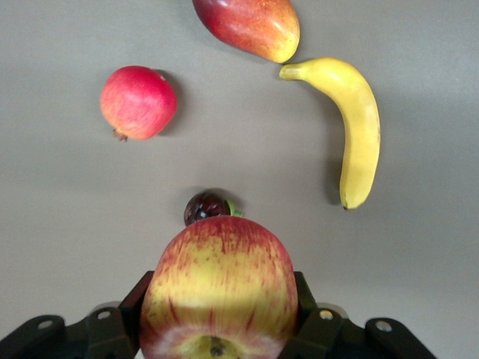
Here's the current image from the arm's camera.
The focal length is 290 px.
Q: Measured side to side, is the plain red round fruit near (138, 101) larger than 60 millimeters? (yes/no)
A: Yes
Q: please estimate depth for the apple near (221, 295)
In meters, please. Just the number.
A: 0.103
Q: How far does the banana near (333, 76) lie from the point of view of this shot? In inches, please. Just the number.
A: 12.0
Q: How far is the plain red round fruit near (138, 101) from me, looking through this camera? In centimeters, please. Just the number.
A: 29.4
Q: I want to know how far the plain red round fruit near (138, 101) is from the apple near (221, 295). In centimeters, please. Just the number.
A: 24.7
